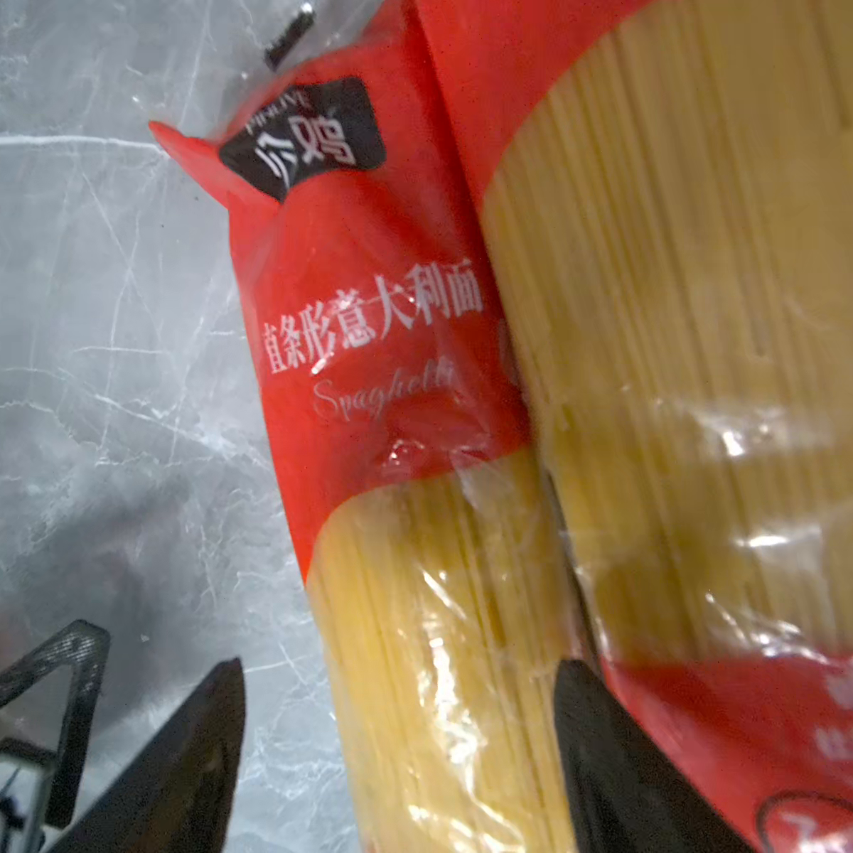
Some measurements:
[request] Straight-line distance, gripper fingertips to the red spaghetti pack @ (x=419, y=370)? (in cm) Roughly is fine. Don't use digits.
[reply] six centimetres
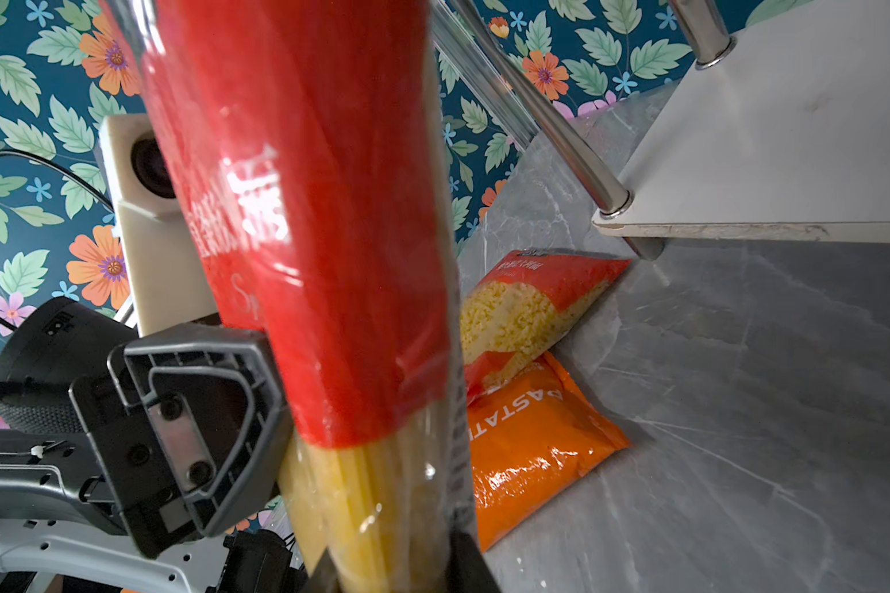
[request] Straight-line distance, gripper fingertips to the pack @ (x=358, y=299)? (in cm) Roughly is fine. Don't use digits.
[reply] six centimetres
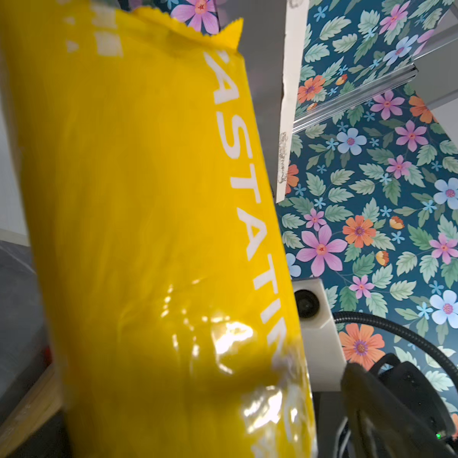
[request] Straight-line distance, gripper fingertips to the long yellow pasta pack @ (x=142, y=237)? (in cm) Roughly is fine. Don't use digits.
[reply] seven centimetres
